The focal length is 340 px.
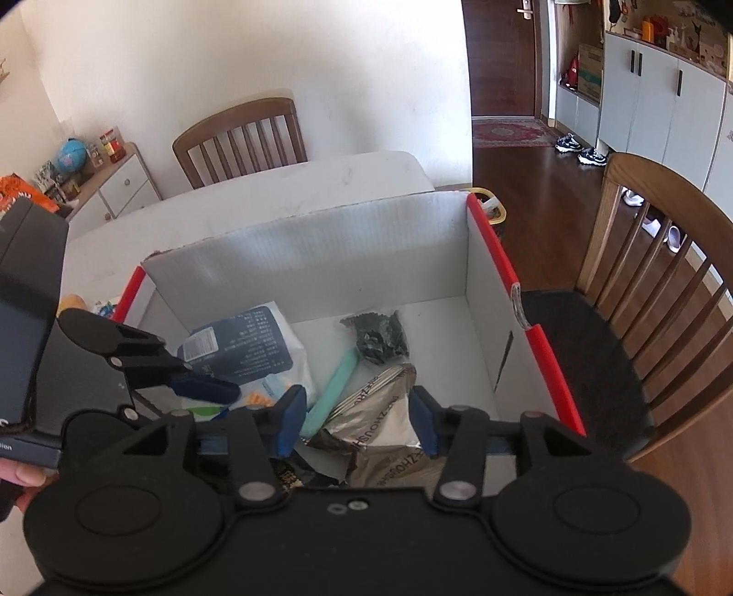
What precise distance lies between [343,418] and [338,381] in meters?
0.05

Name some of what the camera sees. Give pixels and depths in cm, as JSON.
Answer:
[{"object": "white table", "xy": [275, 196], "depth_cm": 49.5}, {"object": "silver foil packet", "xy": [384, 422], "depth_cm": 19.4}]

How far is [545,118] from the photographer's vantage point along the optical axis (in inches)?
87.60

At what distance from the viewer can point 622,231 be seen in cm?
133.3

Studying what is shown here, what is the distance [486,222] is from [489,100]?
2.87 meters

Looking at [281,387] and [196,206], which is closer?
[281,387]

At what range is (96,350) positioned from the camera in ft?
0.46

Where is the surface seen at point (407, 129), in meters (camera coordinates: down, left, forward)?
(-0.662, -0.175, 1.095)

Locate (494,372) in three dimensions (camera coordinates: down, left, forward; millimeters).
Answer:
(43, -97, 228)

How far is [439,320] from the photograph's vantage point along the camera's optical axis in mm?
289

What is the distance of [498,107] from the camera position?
232.3 centimetres

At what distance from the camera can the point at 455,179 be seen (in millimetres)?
1253

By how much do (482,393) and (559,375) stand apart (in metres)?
0.12

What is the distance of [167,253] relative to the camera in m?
0.25

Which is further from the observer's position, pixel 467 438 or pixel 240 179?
pixel 240 179

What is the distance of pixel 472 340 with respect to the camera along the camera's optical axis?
27.0 cm

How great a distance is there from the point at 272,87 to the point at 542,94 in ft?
7.97
